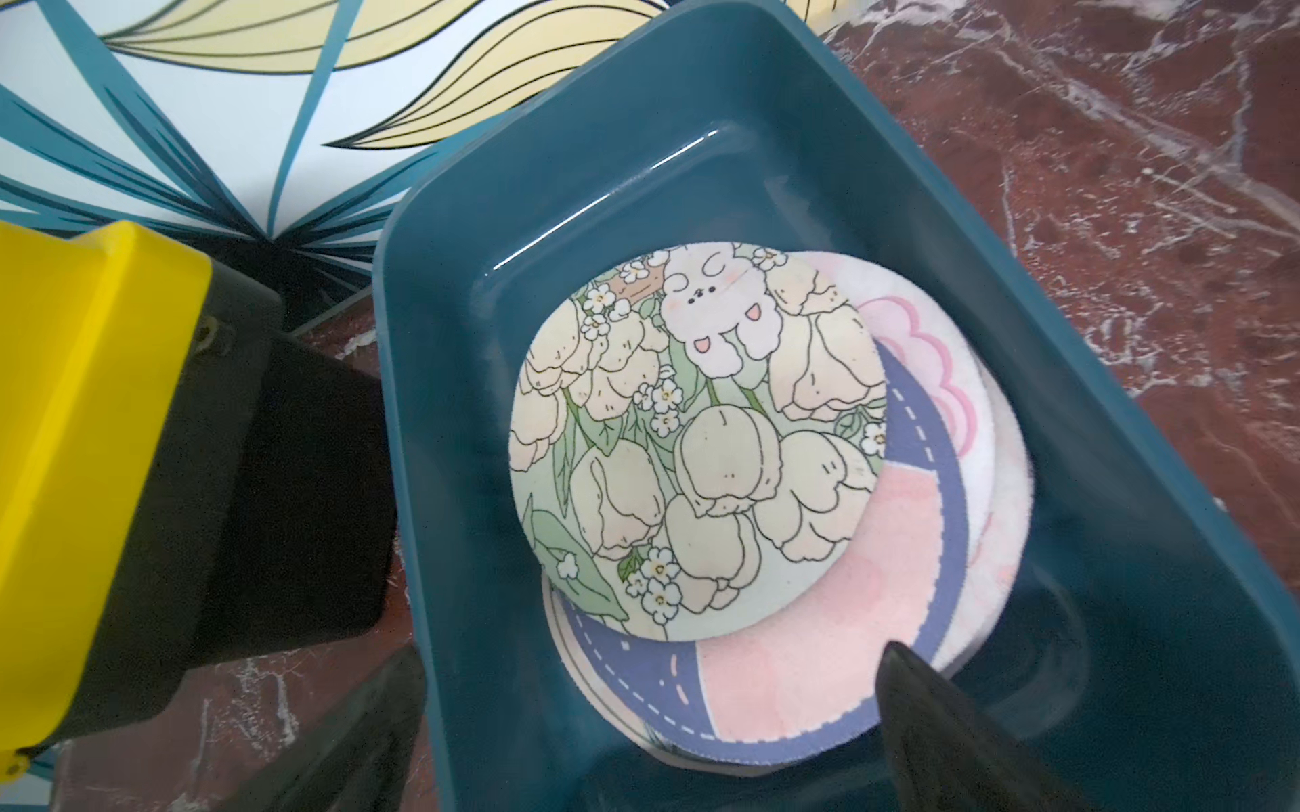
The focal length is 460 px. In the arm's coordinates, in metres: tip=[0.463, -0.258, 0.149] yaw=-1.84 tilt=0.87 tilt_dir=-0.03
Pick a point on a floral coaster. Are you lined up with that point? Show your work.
Floral coaster: pixel (697, 418)
Spot straight below the gripper: (715, 626)
Offset right in the image ≈ -0.003 m
Offset up in the image ≈ 0.081 m
Image right, in the arm's axes = (cos(yaw), sin(yaw)) = (cos(-1.84), sin(-1.84)) = (-0.266, -0.964)
Image up, in the arm's axes = (-sin(yaw), cos(yaw)) = (0.964, -0.266)
Move = offset right × image right + offset up × image up = -0.003 × (-0.266, -0.964) + 0.081 × (0.964, -0.266) = (0.079, -0.019) m
New position = tip + move = (0.463, -0.258) + (0.079, -0.019) = (0.542, -0.277) m
Distance to move = √(0.079² + (-0.019)²) = 0.081 m
Lined up (within 0.02 m)? 0.081 ≥ 0.02, so no
